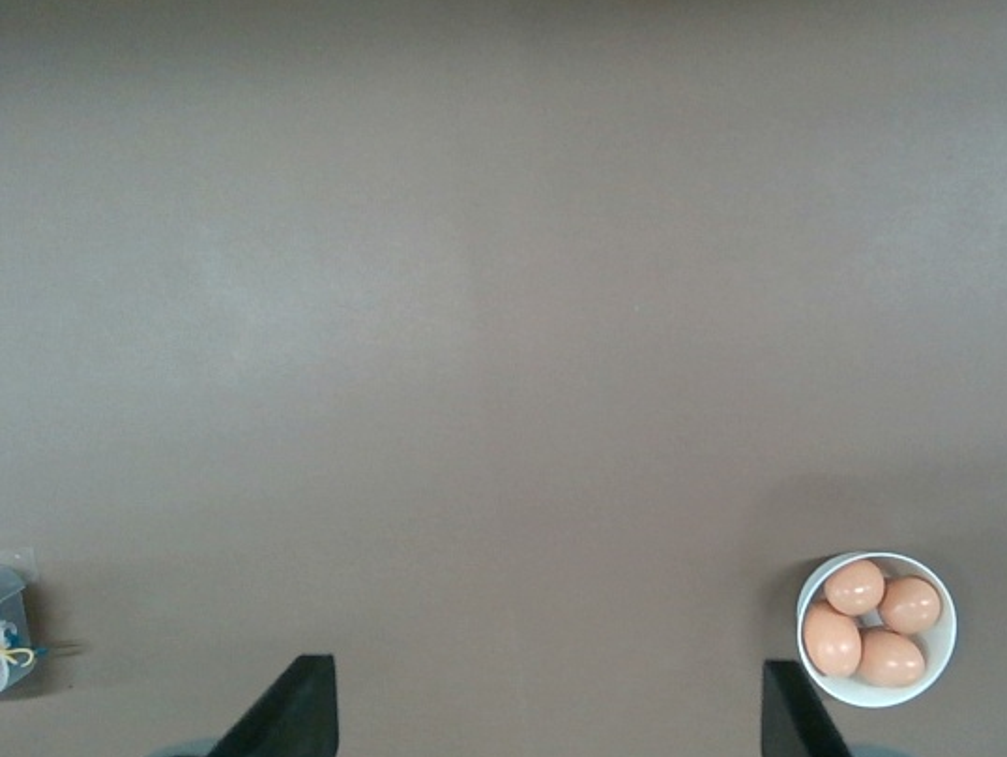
Suppose you stand behind the camera facing the same way. Which shoulder, right or left, is the bowl at <938, 641> closer to?
Answer:
right
If the camera were level and pointing due south, would the egg at <830, 634> be toward the west or east?
Answer:
west
